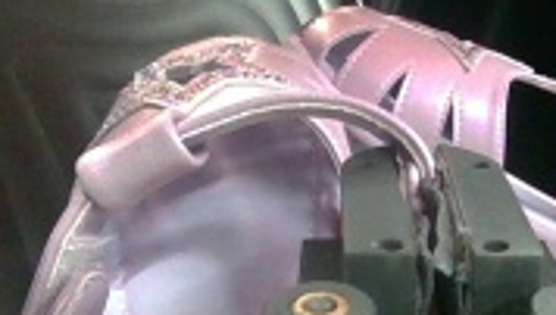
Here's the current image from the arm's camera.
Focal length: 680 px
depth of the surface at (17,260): 8.0 in
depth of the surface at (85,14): 10.8 in
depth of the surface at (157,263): 5.3 in
